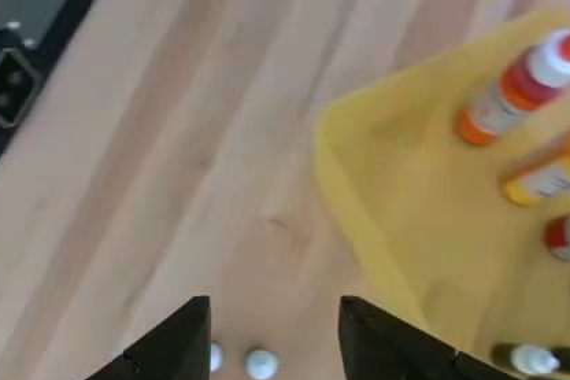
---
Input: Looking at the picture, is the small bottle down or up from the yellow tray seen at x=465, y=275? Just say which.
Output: Up
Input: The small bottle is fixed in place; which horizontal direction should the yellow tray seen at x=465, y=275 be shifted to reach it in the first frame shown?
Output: Right
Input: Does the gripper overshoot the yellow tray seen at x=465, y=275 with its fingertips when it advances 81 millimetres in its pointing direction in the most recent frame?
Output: No
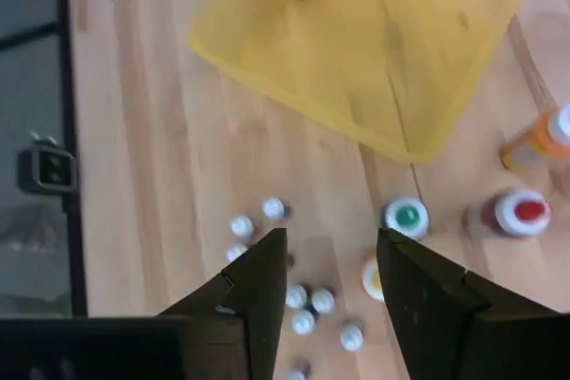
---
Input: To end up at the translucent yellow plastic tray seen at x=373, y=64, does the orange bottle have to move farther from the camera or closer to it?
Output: Farther
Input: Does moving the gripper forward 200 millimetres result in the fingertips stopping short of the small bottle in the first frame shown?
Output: No
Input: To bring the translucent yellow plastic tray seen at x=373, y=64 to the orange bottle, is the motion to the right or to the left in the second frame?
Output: Right
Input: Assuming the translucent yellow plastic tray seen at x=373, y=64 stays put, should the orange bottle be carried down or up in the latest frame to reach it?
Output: Up
